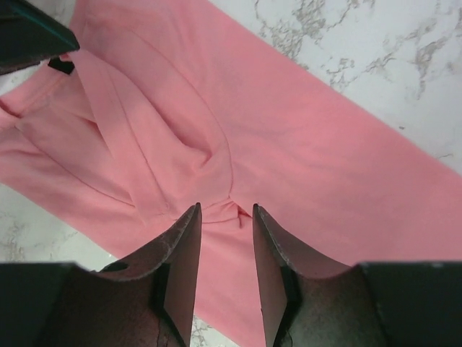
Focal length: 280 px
> left or right for the pink t-shirt at (178, 111)
left
> distance from camera to the pink t-shirt at (178, 111), in centimetres? Roughly is fine.
24 cm
